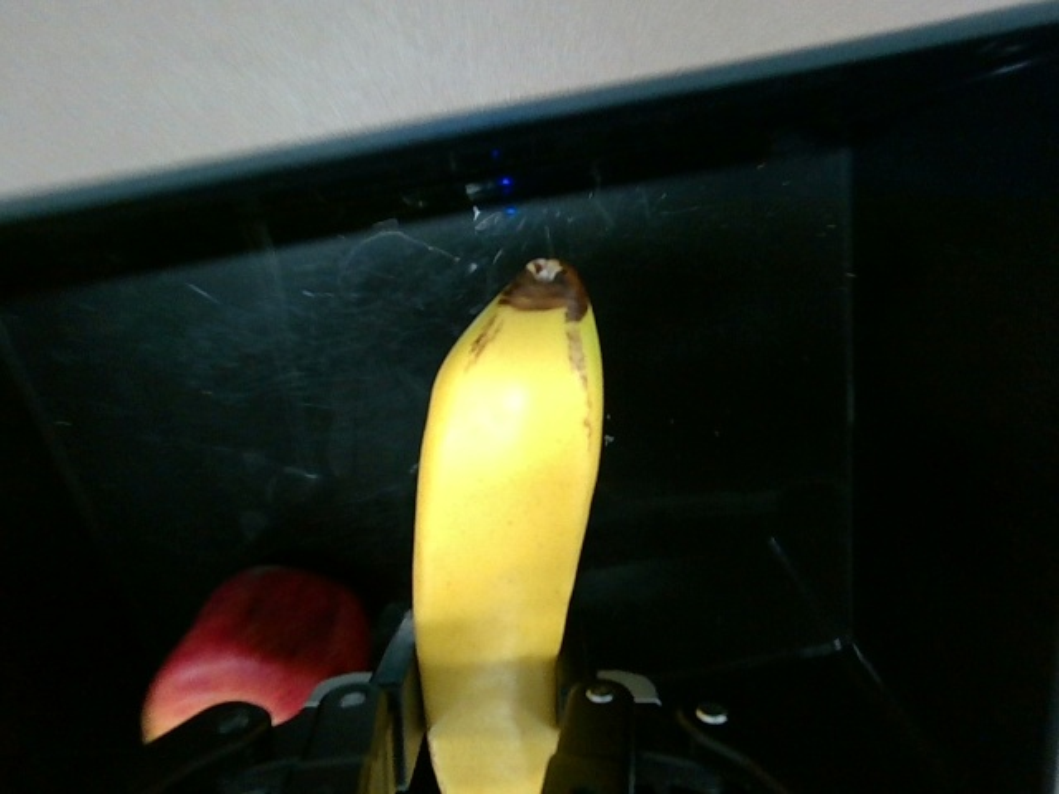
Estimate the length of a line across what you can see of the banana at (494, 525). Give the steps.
Actual size ≈ 3.6 cm
Opposite edges: (415, 514), (581, 538)
Size in pixels = √((581 - 415)² + (538 - 514)²) = 168 px
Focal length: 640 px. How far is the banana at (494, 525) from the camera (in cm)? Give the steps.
Depth = focal length · actual size / size in pixels = 640 · 3.6 / 168 = 13.7 cm
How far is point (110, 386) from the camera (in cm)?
23.3
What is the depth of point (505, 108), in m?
0.108
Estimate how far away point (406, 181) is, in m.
0.204
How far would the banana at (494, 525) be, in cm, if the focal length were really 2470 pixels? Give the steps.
Depth = focal length · actual size / size in pixels = 2470 · 3.6 / 168 = 52.9 cm
